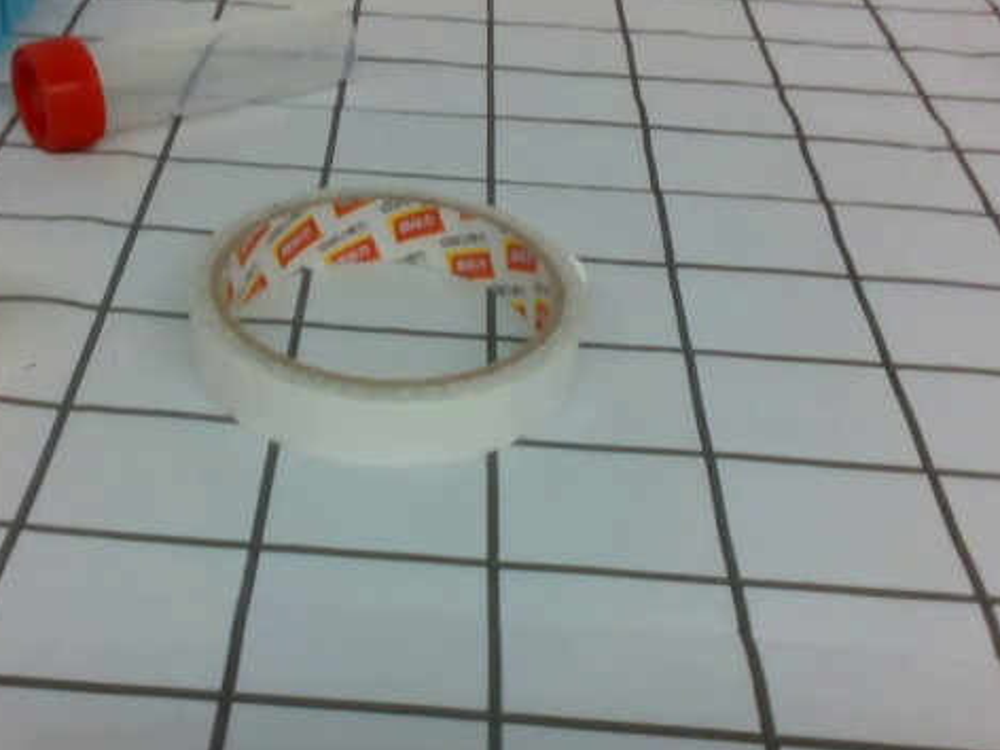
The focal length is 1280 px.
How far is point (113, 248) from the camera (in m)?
0.35
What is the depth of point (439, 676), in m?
0.24
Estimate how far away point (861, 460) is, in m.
0.30
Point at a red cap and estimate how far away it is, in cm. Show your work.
Position in the image: (58, 83)
Endpoints: (19, 105), (100, 85)
Span in pixels = √((100 - 19)² + (105 - 85)²) = 83 px
Real span ≈ 2.7 cm
Distance = focal length · real span / span in pixels = 1280 · 2.7 / 83 = 41.6 cm
